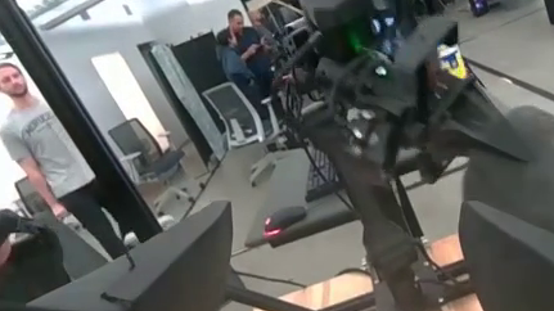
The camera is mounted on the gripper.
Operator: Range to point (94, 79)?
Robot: around 524.7 centimeters
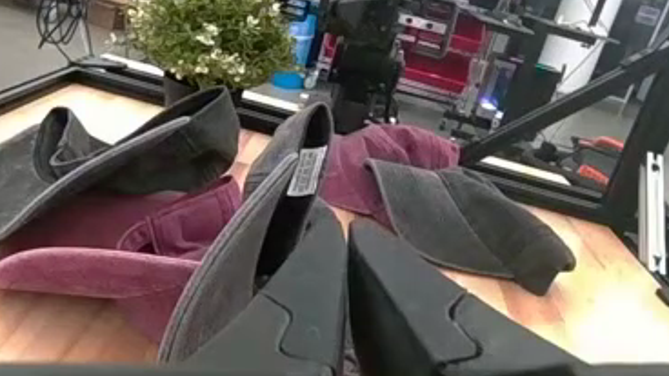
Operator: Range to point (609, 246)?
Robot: around 73.0 centimeters
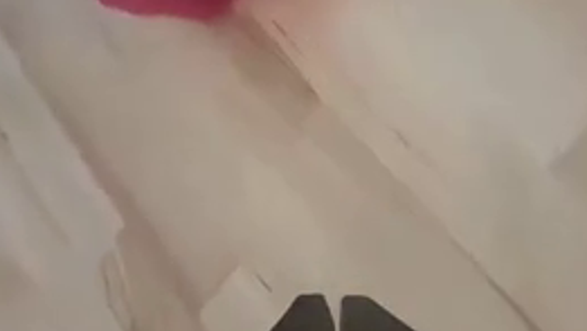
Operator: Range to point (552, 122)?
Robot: around 29.2 centimeters
